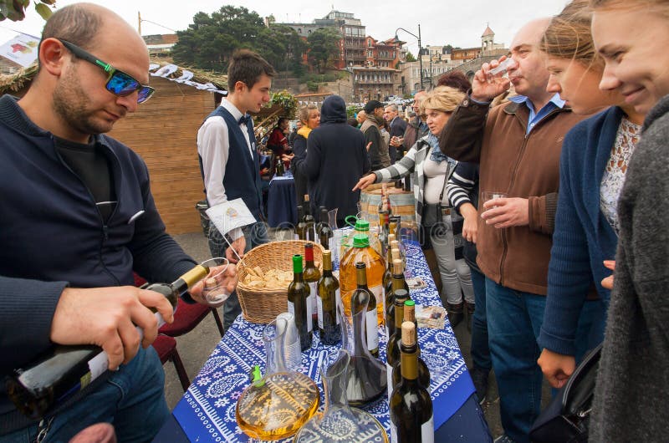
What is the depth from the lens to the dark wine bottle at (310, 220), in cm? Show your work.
Edges: (307, 194), (311, 241)
Real span across the view ~ 36.0 cm
Span in pixels = sqrt((311 - 307)**2 + (241 - 194)**2) = 47 px
Focal length ~ 360 px
Distance from the camera = focal length * real span / span in pixels = 360 * 36.0 / 47 = 275.7 cm
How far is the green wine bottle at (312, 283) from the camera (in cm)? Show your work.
Edges: (313, 244), (313, 329)
Real span across the view ~ 38.5 cm
Span in pixels = 329 - 244 = 85 px
Distance from the camera = focal length * real span / span in pixels = 360 * 38.5 / 85 = 163.1 cm
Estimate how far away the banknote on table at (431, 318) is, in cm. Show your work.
Edges: (415, 316), (446, 316)
Real span across the view ~ 14.0 cm
Span in pixels = 446 - 415 = 31 px
Distance from the camera = focal length * real span / span in pixels = 360 * 14.0 / 31 = 162.6 cm
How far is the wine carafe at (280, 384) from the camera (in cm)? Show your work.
Edges: (292, 315), (247, 436)
Real span across the view ~ 41.1 cm
Span in pixels = sqrt((292 - 247)**2 + (436 - 315)**2) = 129 px
Distance from the camera = focal length * real span / span in pixels = 360 * 41.1 / 129 = 114.7 cm
